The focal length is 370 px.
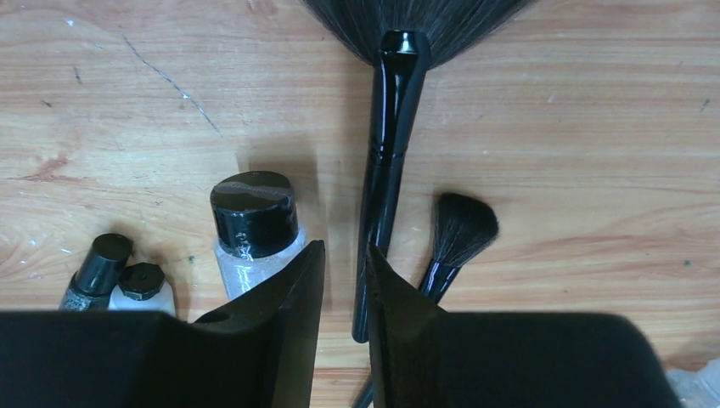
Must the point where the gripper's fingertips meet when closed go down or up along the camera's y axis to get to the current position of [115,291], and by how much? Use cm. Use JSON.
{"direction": "down", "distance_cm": 2.1}

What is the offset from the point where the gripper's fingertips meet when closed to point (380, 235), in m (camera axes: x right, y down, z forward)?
(0.016, -0.006, 0.001)

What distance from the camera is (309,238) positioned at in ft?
0.543

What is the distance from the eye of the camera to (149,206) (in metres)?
0.157

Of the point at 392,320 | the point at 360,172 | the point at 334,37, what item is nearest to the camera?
the point at 392,320

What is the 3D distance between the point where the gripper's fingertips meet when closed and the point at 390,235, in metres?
0.021

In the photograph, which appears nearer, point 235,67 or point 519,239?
point 235,67

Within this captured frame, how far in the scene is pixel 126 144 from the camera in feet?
0.465

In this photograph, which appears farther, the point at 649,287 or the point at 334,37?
the point at 649,287

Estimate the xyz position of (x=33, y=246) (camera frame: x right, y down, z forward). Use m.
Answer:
(-0.152, 0.021, 0.170)

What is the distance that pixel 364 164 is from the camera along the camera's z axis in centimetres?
14.5

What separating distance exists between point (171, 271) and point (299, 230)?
0.256ft

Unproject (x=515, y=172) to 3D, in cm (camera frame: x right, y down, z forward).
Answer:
(6.4, -1.2, 14.7)

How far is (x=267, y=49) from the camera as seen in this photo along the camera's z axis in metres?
0.123

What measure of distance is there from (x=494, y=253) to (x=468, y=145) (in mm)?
58

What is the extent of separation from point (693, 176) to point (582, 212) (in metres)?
0.043

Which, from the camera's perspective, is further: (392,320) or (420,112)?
(420,112)

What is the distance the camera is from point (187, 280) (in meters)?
0.181

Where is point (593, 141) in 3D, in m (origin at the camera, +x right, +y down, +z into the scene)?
(0.091, -0.023, 0.139)

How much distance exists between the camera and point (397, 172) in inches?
5.42

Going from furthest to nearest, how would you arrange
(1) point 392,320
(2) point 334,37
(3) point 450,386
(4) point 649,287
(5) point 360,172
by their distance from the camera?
(4) point 649,287 → (5) point 360,172 → (2) point 334,37 → (1) point 392,320 → (3) point 450,386

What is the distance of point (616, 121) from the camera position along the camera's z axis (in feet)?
0.442

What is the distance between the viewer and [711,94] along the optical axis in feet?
0.425

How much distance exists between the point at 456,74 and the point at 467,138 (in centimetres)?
2.5

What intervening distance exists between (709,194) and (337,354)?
0.193m

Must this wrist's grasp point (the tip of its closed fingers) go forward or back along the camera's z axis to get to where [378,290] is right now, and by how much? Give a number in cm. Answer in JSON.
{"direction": "back", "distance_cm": 5.7}

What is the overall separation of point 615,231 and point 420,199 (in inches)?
3.57
